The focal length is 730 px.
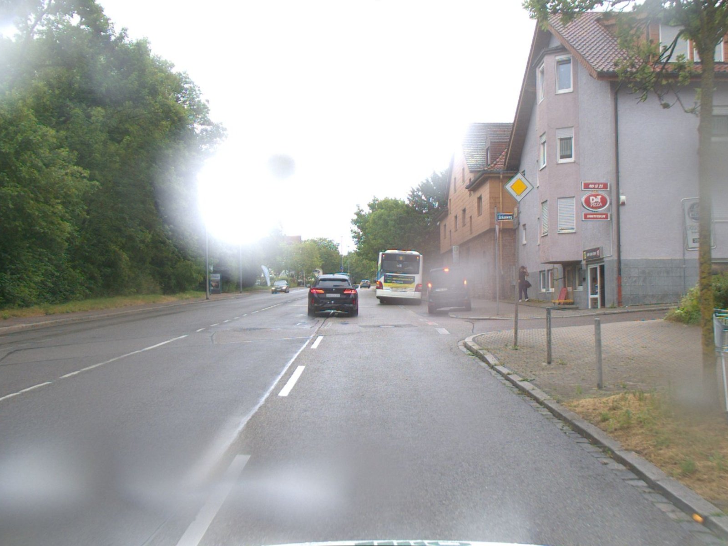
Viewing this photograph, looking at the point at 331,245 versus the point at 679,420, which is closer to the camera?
the point at 679,420

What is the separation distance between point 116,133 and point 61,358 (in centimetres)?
2872

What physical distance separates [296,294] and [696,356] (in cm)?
1689

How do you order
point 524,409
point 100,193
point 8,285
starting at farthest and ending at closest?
point 100,193
point 8,285
point 524,409

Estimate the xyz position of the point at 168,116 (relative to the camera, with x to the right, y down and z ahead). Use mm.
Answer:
(-11458, -8734, 43091)

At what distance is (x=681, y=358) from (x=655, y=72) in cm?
518

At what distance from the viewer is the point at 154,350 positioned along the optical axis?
47.4ft

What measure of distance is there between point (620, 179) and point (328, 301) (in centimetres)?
1130

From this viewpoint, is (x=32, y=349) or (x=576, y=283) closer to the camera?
(x=32, y=349)

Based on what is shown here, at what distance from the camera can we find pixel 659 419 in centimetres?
669

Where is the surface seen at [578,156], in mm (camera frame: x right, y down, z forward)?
(8787, -4561, 29986)

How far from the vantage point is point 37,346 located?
1610 cm

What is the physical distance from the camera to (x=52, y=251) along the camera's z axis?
1363 inches

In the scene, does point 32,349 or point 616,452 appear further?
point 32,349

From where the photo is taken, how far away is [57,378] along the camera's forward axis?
413 inches

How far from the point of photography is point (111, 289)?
4544 cm

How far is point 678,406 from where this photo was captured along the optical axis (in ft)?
22.8

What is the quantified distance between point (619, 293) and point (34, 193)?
24983mm

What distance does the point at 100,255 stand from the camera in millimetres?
44039

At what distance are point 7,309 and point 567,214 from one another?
23.0 metres

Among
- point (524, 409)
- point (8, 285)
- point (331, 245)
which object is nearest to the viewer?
point (524, 409)

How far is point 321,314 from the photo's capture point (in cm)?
2678

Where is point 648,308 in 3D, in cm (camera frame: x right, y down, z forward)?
(961, 115, 2471)
